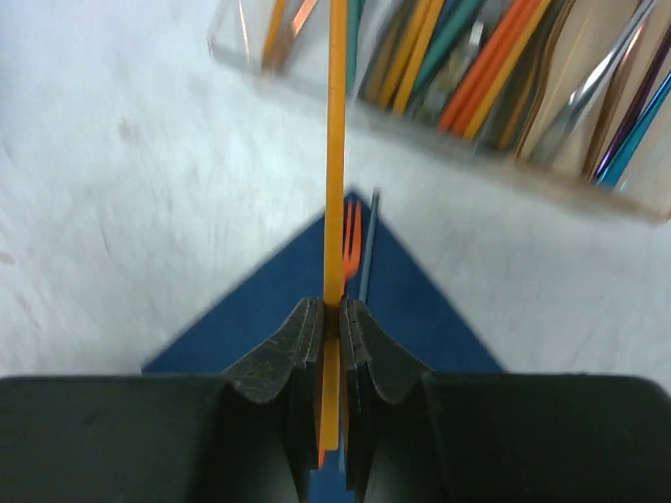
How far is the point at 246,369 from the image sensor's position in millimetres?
81

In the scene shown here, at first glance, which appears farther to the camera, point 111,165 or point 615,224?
point 111,165

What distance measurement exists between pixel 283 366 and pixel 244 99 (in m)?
0.230

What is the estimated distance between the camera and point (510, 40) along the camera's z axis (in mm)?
218

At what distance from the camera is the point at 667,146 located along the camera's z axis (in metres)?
0.249

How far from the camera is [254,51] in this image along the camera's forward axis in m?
0.269

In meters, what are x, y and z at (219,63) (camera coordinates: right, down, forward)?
(-0.075, -0.124, 0.271)

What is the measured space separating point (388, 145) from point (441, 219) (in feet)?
0.193

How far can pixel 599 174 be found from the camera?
24.1 cm

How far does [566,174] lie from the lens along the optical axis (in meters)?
0.246

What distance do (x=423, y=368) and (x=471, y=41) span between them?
0.206 metres

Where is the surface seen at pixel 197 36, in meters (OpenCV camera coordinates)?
(-0.090, -0.142, 0.272)

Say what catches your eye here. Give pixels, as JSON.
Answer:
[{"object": "long orange-yellow utensil", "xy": [336, 157]}, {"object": "clear cutlery holder", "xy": [493, 94]}]

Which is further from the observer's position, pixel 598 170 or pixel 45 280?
pixel 45 280

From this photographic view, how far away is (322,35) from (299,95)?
4.1 cm

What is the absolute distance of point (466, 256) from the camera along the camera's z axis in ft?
0.868

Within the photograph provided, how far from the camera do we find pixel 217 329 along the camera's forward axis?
0.923 feet

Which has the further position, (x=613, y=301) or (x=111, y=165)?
(x=111, y=165)
